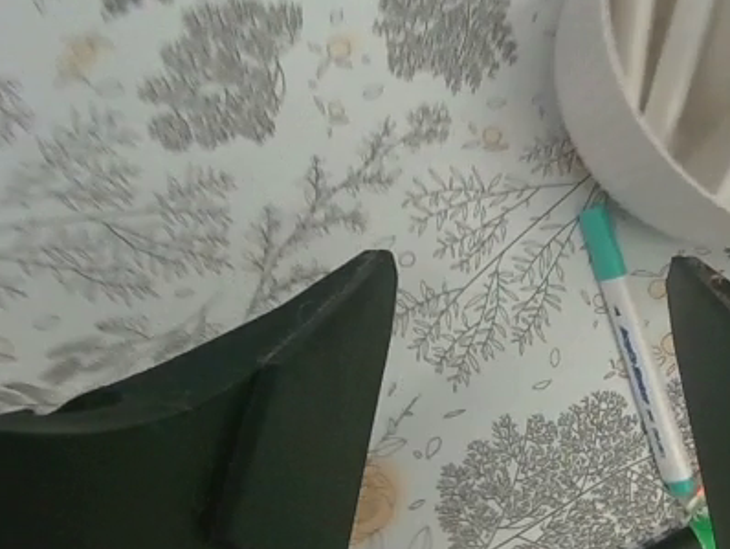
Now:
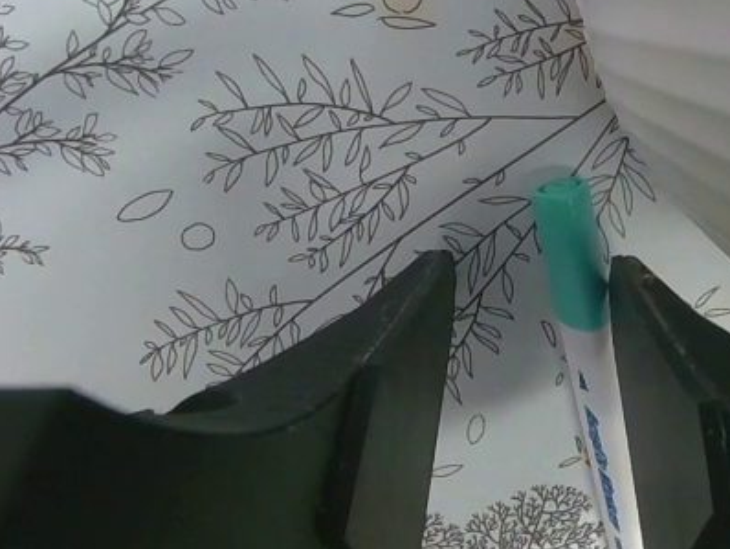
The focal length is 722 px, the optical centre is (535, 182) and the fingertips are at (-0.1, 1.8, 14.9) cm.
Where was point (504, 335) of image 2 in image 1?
[562, 300]
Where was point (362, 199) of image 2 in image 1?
[483, 233]
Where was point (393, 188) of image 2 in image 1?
[497, 226]
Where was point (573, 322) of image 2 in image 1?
[611, 274]
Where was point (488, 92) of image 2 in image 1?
[536, 175]
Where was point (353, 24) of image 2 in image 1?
[471, 151]
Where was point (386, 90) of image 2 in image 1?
[489, 179]
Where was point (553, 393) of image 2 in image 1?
[593, 333]
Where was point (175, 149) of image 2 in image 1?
[395, 217]
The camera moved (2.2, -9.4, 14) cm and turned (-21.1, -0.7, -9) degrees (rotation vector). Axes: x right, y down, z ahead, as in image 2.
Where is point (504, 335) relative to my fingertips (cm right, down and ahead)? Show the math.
In image 1: (562, 300)
Lens distortion: small
Corrected for the turn = (562, 300) rotated by (21.1, 0.7, 9) degrees = (573, 36)
Disparity in y = 36 - 335 = -299 px
Pixels from centre = 36 - 182 = -146 px
Depth = (focal length * move down - pixels from centre * move ahead) / disparity = (722 * (-9.4) - (-146) * 14) / (-299) = (-6786.8 - (-2044)) / (-299) = -4742.8 / (-299) = 15.9 cm
Right of the camera = (x - centre x) * depth / focal length = (504 - 535) * 15.9 / 722 = -0.7 cm
Down from the camera = (y - centre y) * depth / focal length = (335 - 182) * 15.9 / 722 = 3.4 cm
From the fingertips = (right, down, depth) - fingertips = (-0.7, 3.4, 15.9) - (-0.1, 1.8, 14.9) = (-0.6, 1.6, 1.0) cm
Between the fingers? maybe
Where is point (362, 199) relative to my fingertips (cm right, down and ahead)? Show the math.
In image 1: (483, 233)
Lens distortion: small
Corrected for the turn = (483, 233) rotated by (21.1, 0.7, 9) degrees = (504, -47)
Disparity in y = -47 - 199 = -246 px
Pixels from centre = -47 - 182 = -229 px
Depth = (focal length * move down - pixels from centre * move ahead) / disparity = (722 * (-9.4) - (-229) * 14) / (-246) = (-6786.8 - (-3206)) / (-246) = -3580.8 / (-246) = 14.6 cm
Right of the camera = (x - centre x) * depth / focal length = (362 - 535) * 14.6 / 722 = -3.5 cm
Down from the camera = (y - centre y) * depth / focal length = (199 - 182) * 14.6 / 722 = 0.3 cm
From the fingertips = (right, down, depth) - fingertips = (-3.5, 0.3, 14.6) - (-0.1, 1.8, 14.9) = (-3.4, -1.5, -0.3) cm
Between the fingers? maybe
